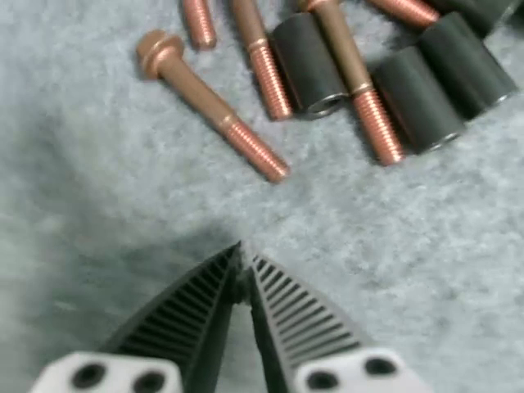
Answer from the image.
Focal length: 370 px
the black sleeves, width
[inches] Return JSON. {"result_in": 0.7}
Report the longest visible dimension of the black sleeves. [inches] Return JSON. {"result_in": 1.4}
